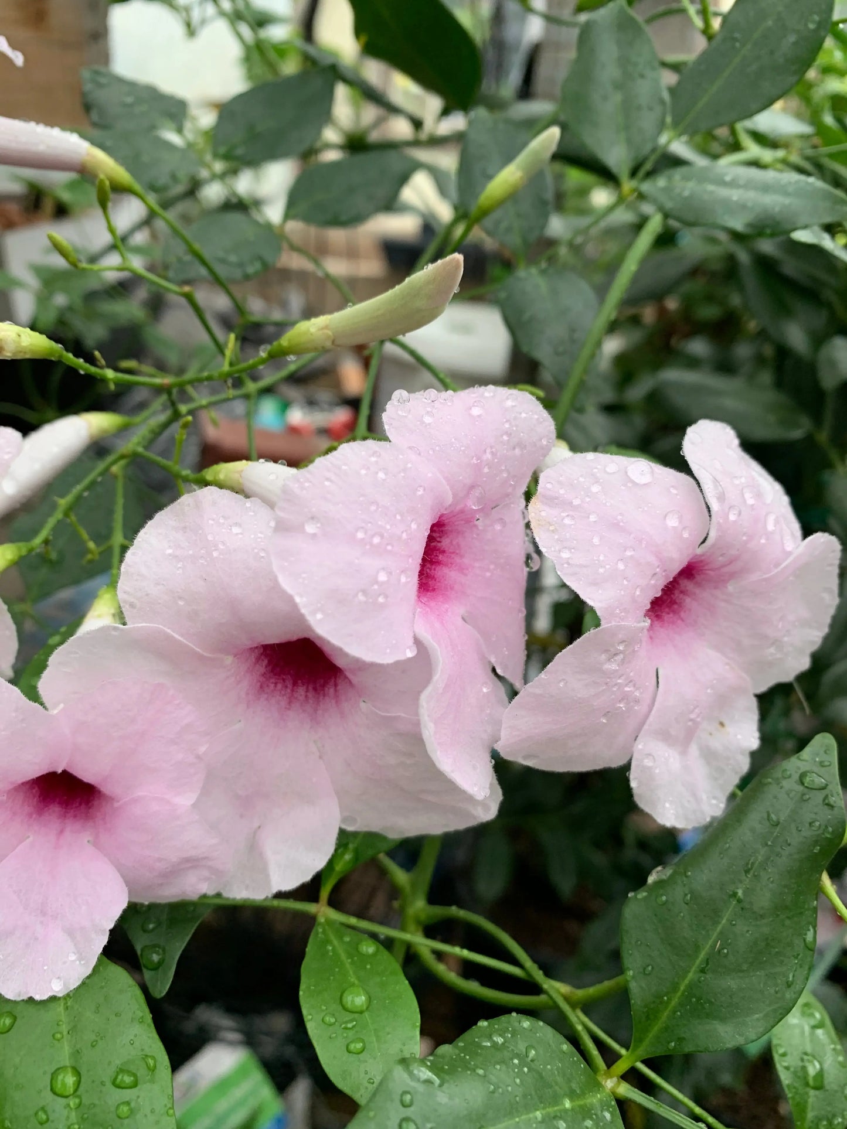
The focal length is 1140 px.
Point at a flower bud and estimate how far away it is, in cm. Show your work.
Pixel: (377, 314)
Opposite edges: (269, 355), (461, 276)
Span in pixels = sqrt((461 - 269)^2 + (355 - 276)^2) = 208 px
Physical span ≈ 3.5 cm
Distance from the camera = focal length * physical span / span in pixels = 1140 * 3.5 / 208 = 19.2 cm
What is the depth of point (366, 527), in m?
0.159
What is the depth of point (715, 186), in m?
0.234
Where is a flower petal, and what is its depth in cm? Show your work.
Pixel: (358, 544)
Opposite edges: (351, 652), (365, 443)
Span in pixels = sqrt((365 - 351)^2 + (652 - 443)^2) = 209 px
Physical span ≈ 2.9 cm
Distance from the camera = focal length * physical span / span in pixels = 1140 * 2.9 / 209 = 15.8 cm
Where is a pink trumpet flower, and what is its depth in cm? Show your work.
Pixel: (268, 696)
Opposite edges: (139, 538), (386, 832)
Span in pixels = sqrt((386 - 139)^2 + (832 - 538)^2) = 384 px
Physical span ≈ 6.2 cm
Distance from the camera = focal length * physical span / span in pixels = 1140 * 6.2 / 384 = 18.4 cm
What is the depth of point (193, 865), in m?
0.179
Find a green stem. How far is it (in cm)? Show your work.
Pixel: (605, 316)
Opposite edges: (555, 429), (657, 212)
Span in pixels = sqrt((657 - 555)^2 + (429 - 212)^2) = 240 px
Physical span ≈ 4.9 cm
Distance from the camera = focal length * physical span / span in pixels = 1140 * 4.9 / 240 = 23.3 cm
